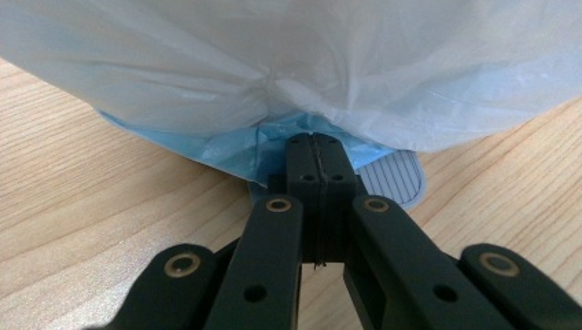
Camera distance of the ribbed grey pedal @ (397, 180)?
A. 6 centimeters
B. 12 centimeters
B
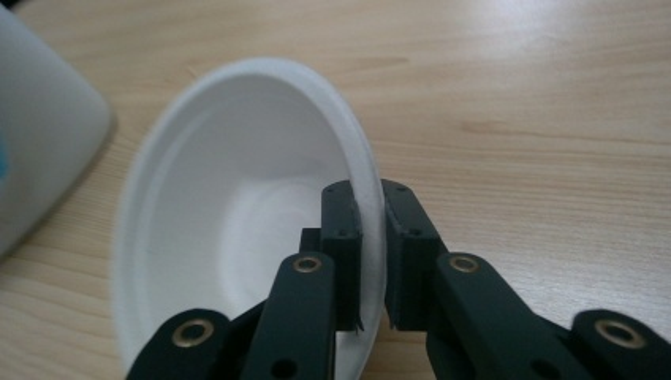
Camera distance of the bowl @ (238, 182)?
A. 19 centimeters
B. 9 centimeters
C. 4 centimeters
A
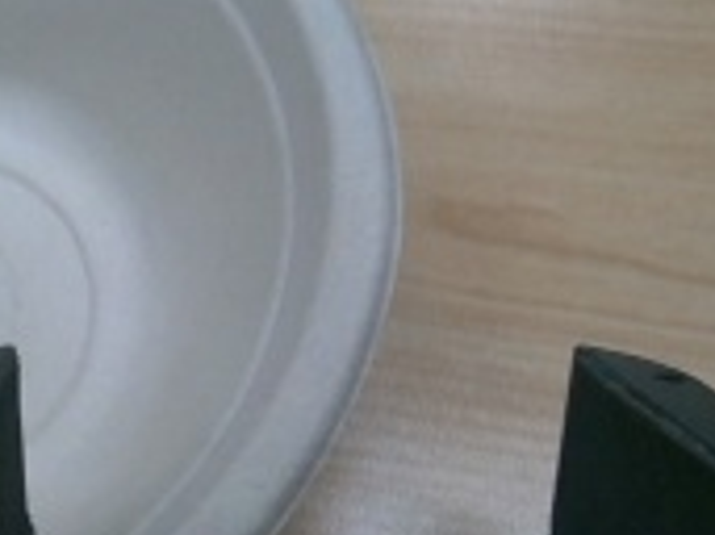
Camera distance of the point at (2, 18)?
A. 27 centimeters
B. 8 centimeters
C. 14 centimeters
D. 52 centimeters
C
